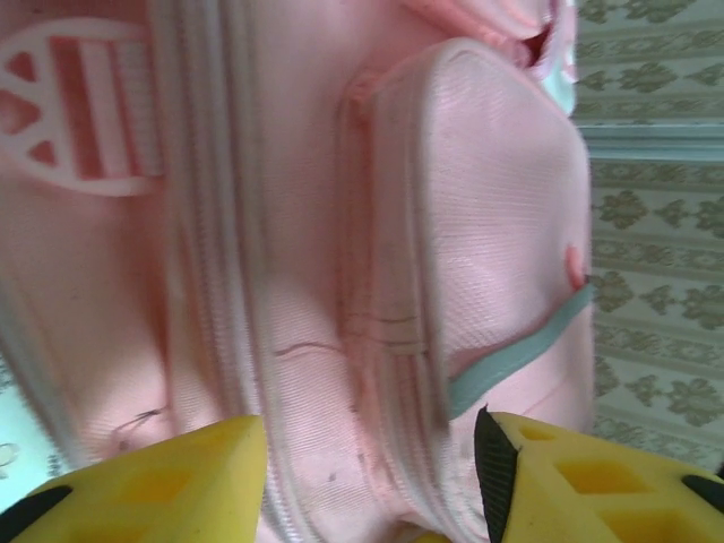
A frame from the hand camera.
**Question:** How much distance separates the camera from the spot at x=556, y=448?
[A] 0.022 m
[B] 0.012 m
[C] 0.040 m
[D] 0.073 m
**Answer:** D

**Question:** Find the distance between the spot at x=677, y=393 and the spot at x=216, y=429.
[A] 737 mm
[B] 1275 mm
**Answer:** A

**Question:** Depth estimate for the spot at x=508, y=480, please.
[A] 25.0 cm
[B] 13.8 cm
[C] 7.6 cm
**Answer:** C

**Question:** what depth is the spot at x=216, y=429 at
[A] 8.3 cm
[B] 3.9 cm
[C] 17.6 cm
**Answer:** A

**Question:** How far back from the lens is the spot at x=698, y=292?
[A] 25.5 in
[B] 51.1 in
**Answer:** A

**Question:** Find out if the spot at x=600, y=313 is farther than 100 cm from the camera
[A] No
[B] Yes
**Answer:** A

